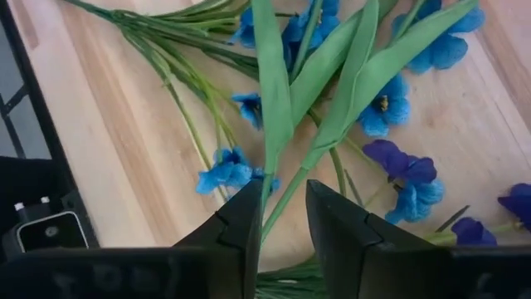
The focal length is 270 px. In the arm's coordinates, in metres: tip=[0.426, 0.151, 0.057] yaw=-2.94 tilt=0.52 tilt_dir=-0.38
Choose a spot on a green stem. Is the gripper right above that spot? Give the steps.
Green stem: at (280, 208)
Where the gripper would land: (324, 171)
Offset right in the image ≈ -0.024 m
Offset up in the image ≈ -0.024 m
Image right, in the arm's axes = (cos(yaw), sin(yaw)) = (cos(-2.94), sin(-2.94)) = (-0.980, -0.200)
Image up, in the arm's axes = (-sin(yaw), cos(yaw)) = (0.200, -0.980)
Move = offset right · image right + offset up · image up = -0.024 · (-0.980, -0.200) + (-0.024) · (0.200, -0.980) = (0.019, 0.028) m
New position = tip + move = (0.426, 0.151) + (0.019, 0.028) = (0.445, 0.179) m
Length of the move = √(0.019² + 0.028²) = 0.034 m
Lined up (within 0.02 m)? 0.034 ≥ 0.02, so no
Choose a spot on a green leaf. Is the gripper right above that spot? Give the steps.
Green leaf: at (275, 100)
Where the gripper would land: (324, 171)
Offset right in the image ≈ -0.017 m
Offset up in the image ≈ 0.039 m
Image right, in the arm's axes = (cos(yaw), sin(yaw)) = (cos(-2.94), sin(-2.94)) = (-0.980, -0.200)
Image up, in the arm's axes = (-sin(yaw), cos(yaw)) = (0.200, -0.980)
Move = offset right · image right + offset up · image up = -0.017 · (-0.980, -0.200) + 0.039 · (0.200, -0.980) = (0.024, -0.035) m
New position = tip + move = (0.426, 0.151) + (0.024, -0.035) = (0.450, 0.116) m
Length of the move = √(0.024² + (-0.035)²) = 0.042 m
Lined up (within 0.02 m)? 0.042 ≥ 0.02, so no
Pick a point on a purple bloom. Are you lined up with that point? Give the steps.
Purple bloom: at (473, 233)
Where the gripper would land: (324, 171)
Offset right in the image ≈ 0.074 m
Offset up in the image ≈ -0.023 m
Image right, in the arm's axes = (cos(yaw), sin(yaw)) = (cos(-2.94), sin(-2.94)) = (-0.980, -0.200)
Image up, in the arm's axes = (-sin(yaw), cos(yaw)) = (0.200, -0.980)
Move = offset right · image right + offset up · image up = 0.074 · (-0.980, -0.200) + (-0.023) · (0.200, -0.980) = (-0.077, 0.008) m
New position = tip + move = (0.426, 0.151) + (-0.077, 0.008) = (0.349, 0.159) m
Length of the move = √((-0.077)² + 0.008²) = 0.077 m
Lined up (within 0.02 m)? 0.077 ≥ 0.02, so no
